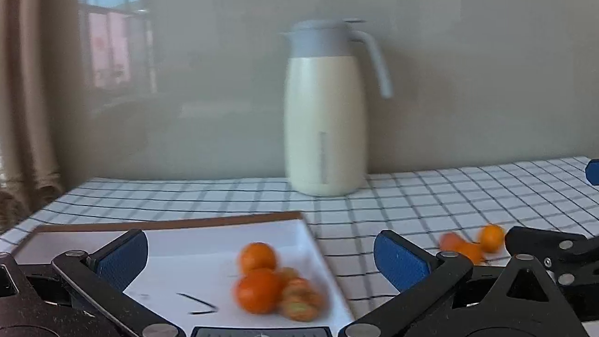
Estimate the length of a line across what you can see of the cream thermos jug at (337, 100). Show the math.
True size ≈ 26.8 cm
Edges: (336, 194), (339, 20)
Size in pixels = √((339 − 336)² + (194 − 20)²) = 174 px
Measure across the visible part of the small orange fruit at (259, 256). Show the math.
True size ≈ 3.6 cm
Edges: (238, 260), (275, 254)
Size in pixels = √((275 − 238)² + (260 − 254)²) = 37 px
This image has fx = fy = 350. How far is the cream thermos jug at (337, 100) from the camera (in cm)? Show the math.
Depth = focal length × true size ÷ size in pixels = 350 × 26.8 ÷ 174 = 53.9 cm
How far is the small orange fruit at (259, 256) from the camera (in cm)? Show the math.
Depth = focal length × true size ÷ size in pixels = 350 × 3.6 ÷ 37 = 34.1 cm
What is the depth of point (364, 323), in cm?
6.3
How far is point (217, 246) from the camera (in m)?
0.38
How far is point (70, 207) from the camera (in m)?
0.54
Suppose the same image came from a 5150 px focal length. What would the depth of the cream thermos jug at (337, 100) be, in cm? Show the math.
Depth = focal length × true size ÷ size in pixels = 5150 × 26.8 ÷ 174 = 793.2 cm
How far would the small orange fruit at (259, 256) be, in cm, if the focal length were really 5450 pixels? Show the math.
Depth = focal length × true size ÷ size in pixels = 5450 × 3.6 ÷ 37 = 530.3 cm
